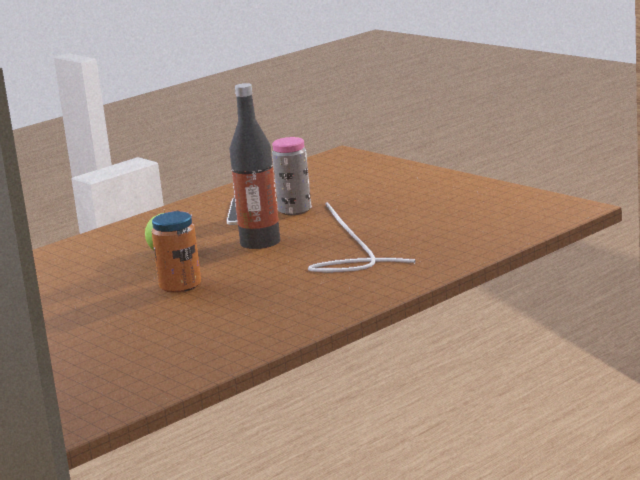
1. How much distance separates the camera from pixel (267, 190)?
2.68m
2. whats closer to the camera the bottle @ (253, 177) or pixel (418, 409)
the bottle @ (253, 177)
3. What distance separates pixel (557, 256) from the camera?
5.12m
4. Between the jar @ (175, 252) and the bottle @ (253, 177), what's the distance?
0.24m
5. Would you say pixel (222, 135) or the jar @ (175, 252) is farther from the camera?
pixel (222, 135)
6. How far is pixel (267, 190) from pixel (262, 207)?
0.03m
7. Quick one: depth of pixel (18, 461)?
2.07m
8. i need the depth for pixel (262, 207)
2.68m
